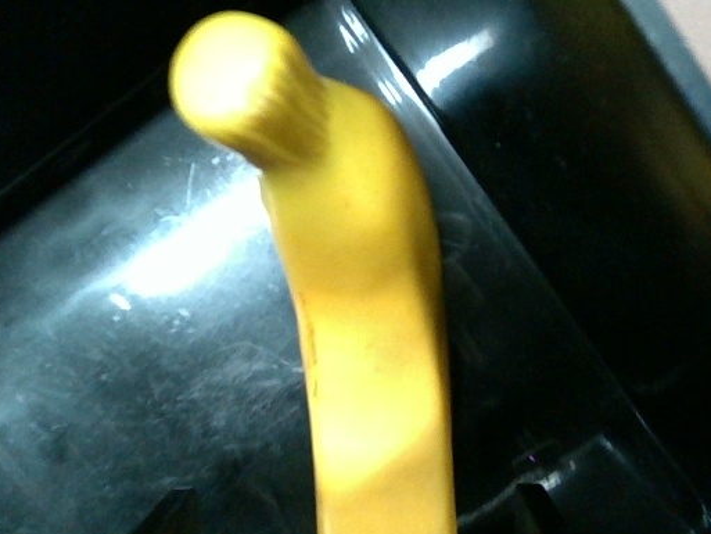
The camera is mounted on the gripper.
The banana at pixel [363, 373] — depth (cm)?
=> 12.8 cm.
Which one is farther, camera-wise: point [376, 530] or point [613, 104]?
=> Point [376, 530].
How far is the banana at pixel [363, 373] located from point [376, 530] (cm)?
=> 4.1 cm.
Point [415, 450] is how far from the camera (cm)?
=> 13.2 cm.
